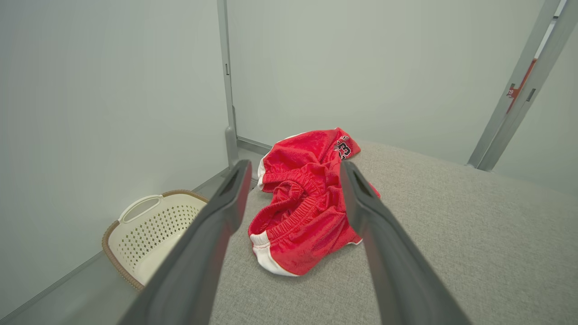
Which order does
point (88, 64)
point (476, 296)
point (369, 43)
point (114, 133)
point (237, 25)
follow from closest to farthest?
point (476, 296) < point (88, 64) < point (114, 133) < point (369, 43) < point (237, 25)

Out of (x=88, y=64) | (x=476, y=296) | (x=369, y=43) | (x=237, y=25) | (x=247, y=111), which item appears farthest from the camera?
(x=247, y=111)

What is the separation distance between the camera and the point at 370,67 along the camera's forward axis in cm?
72.6

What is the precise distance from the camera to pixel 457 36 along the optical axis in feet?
1.933

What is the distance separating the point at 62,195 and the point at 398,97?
92.6 cm

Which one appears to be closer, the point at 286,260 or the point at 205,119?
the point at 286,260

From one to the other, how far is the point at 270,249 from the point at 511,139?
0.795m

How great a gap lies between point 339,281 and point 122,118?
1.823 feet

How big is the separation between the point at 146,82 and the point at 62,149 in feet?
0.720

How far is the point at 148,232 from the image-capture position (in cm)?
61.0

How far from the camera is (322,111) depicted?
0.871 m

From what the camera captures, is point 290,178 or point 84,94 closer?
point 290,178

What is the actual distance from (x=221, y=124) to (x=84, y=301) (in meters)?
0.594

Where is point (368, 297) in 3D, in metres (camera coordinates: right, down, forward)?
(0.083, 0.148, 0.223)

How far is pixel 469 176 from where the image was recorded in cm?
41.3

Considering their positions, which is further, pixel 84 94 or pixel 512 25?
pixel 512 25

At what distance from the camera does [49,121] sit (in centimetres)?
39.0

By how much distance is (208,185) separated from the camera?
81.7 cm

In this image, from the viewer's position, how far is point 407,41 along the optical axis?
25.57 inches

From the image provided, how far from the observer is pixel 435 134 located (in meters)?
0.718

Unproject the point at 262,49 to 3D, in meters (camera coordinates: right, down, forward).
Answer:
(-0.105, -0.422, 0.876)

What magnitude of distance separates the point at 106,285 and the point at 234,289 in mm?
512

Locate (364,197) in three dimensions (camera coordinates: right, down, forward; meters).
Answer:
(0.028, 0.016, 0.082)
